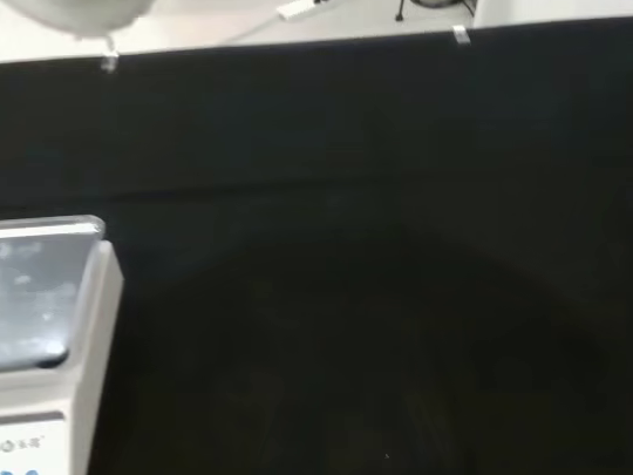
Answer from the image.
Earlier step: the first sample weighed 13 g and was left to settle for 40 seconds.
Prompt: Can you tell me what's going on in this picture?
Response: A digital scale with a shiny metal plate sits at the left edge of a mostly bare black surface, with a strip of white background and a few partly visible items along the top.

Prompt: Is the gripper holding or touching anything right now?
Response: No, nothing that can be seen

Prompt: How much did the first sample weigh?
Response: 13 g

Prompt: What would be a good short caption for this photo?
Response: Scale beside an empty black work surface

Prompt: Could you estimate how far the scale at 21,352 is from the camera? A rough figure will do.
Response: Around 21 in

